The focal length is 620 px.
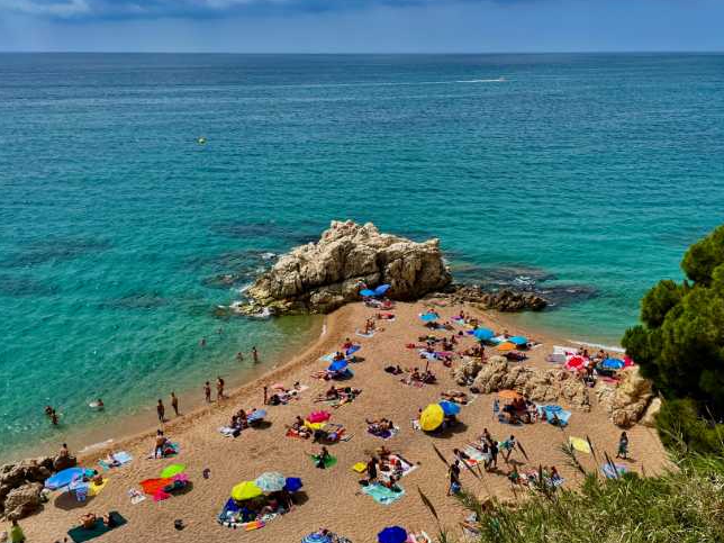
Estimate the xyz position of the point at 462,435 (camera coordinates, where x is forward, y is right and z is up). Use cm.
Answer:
(2777, 454, -743)

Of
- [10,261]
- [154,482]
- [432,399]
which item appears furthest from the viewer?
[10,261]

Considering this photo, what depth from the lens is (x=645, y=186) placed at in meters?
71.4

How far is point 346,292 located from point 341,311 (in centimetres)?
169

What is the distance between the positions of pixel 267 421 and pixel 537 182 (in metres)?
54.1

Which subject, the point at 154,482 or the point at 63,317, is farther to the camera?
the point at 63,317

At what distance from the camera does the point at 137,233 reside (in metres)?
57.3

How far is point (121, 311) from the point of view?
42.2 metres

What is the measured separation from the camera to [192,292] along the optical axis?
1781 inches

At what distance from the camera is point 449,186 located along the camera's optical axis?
2874 inches

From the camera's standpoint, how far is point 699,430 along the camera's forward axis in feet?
59.1

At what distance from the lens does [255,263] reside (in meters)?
50.3

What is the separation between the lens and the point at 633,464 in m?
25.2

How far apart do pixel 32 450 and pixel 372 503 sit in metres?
17.1

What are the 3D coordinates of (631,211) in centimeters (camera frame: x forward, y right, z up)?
(6293, 2687, 591)

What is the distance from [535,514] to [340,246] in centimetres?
3310

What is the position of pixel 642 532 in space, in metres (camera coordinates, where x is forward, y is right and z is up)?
(10.75, 4.87, -4.54)

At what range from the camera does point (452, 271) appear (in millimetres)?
48923

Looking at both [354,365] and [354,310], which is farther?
[354,310]

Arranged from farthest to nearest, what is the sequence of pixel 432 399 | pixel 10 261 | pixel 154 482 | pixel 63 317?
pixel 10 261
pixel 63 317
pixel 432 399
pixel 154 482

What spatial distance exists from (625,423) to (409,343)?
42.3 feet

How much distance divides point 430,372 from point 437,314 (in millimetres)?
8187
